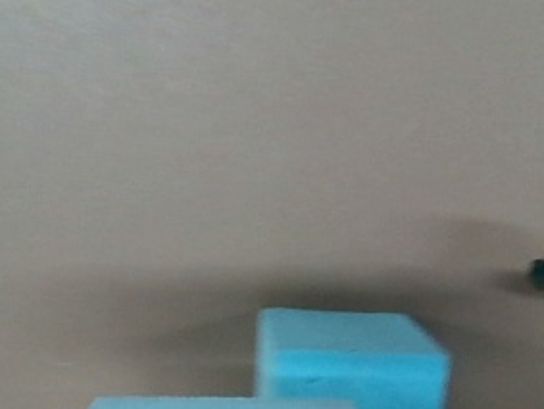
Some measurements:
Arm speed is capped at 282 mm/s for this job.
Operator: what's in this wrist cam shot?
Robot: A blurry view of a plain greyish-brown surface with light blue blocky shapes at the bottom and a small dark object cut off at the right edge.
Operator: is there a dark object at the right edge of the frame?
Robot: Yes, a small dark object is partly visible at the right edge.
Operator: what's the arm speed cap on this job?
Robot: 282 mm/s
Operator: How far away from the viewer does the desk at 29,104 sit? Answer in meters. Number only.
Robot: 0.28
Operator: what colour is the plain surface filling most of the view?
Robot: Greyish brown
